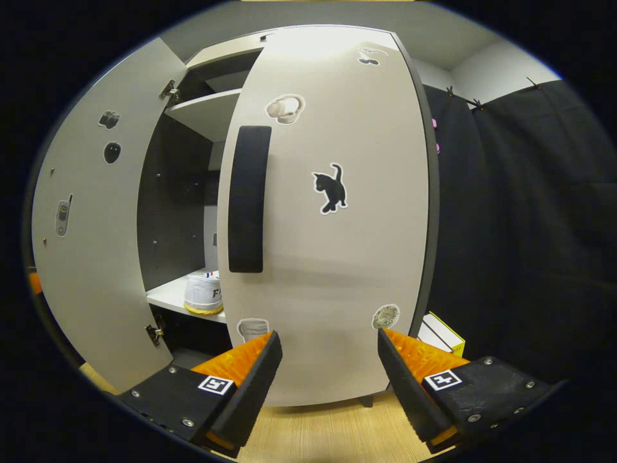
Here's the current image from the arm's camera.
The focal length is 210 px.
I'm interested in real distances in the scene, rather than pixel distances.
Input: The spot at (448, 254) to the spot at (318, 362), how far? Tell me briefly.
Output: It comes to 0.662m.
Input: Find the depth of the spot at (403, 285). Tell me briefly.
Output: Estimated at 0.232m.
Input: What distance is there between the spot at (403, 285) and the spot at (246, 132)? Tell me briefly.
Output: Somewhere around 0.263m.
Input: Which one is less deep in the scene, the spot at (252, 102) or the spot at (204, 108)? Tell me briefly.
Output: The spot at (252, 102) is closer to the camera.
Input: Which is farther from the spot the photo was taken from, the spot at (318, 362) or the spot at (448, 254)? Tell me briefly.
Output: Farther: the spot at (448, 254)
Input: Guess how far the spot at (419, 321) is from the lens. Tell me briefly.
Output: Maybe 0.245m.
